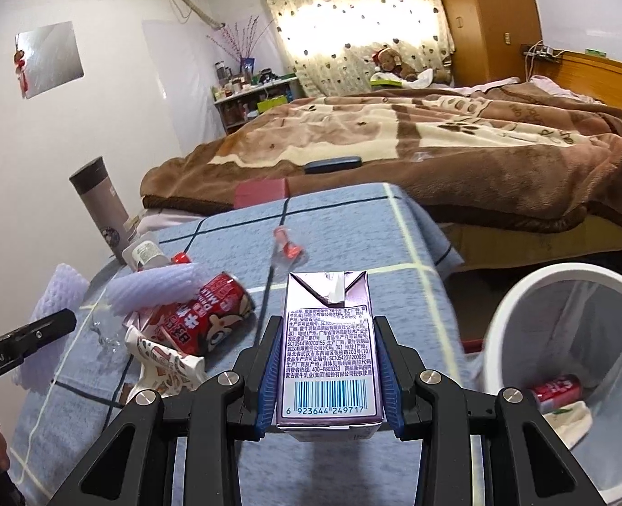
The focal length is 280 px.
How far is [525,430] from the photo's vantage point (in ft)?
0.155

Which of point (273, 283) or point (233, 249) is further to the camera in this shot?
point (233, 249)

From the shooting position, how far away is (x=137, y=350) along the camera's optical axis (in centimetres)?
19.5

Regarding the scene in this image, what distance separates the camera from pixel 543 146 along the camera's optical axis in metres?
0.478

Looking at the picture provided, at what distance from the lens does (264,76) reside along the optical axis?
6.608 ft

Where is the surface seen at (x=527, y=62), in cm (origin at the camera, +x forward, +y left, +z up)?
(108.5, -138.2, 125.3)

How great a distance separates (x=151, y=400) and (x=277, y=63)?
269.5 centimetres

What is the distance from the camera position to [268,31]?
6.256 feet

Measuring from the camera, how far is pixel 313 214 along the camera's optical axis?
39.6 centimetres

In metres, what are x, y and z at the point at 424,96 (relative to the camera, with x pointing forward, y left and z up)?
(1.295, -0.615, 0.870)

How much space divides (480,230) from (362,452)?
0.516 m

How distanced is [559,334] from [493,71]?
6.239 ft

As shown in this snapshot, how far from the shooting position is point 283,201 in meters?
0.453

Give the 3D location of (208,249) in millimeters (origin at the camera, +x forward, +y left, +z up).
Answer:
(397, 151, 6)

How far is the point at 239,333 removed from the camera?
10.02 inches

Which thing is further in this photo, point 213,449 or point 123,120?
point 123,120

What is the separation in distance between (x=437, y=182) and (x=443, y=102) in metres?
0.821

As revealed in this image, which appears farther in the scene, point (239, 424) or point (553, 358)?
point (553, 358)

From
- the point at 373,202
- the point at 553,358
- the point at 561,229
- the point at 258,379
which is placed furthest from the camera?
the point at 561,229

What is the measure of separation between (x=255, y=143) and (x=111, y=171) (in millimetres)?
861

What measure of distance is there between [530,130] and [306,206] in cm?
80.0

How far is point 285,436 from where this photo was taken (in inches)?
6.55

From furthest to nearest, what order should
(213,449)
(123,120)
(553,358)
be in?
1. (123,120)
2. (553,358)
3. (213,449)
